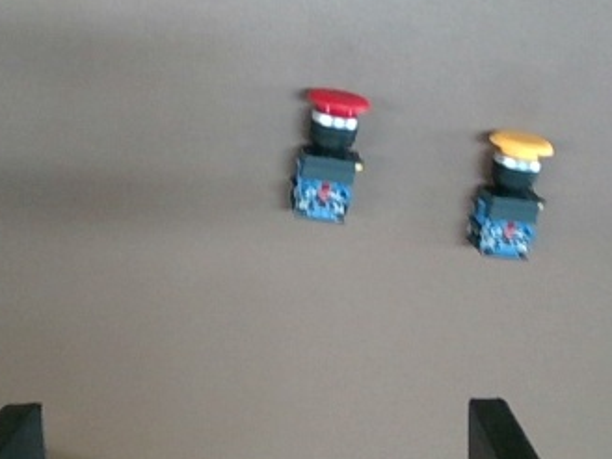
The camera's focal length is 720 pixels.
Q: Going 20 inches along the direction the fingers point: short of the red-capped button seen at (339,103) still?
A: No
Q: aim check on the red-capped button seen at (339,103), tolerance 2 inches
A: No
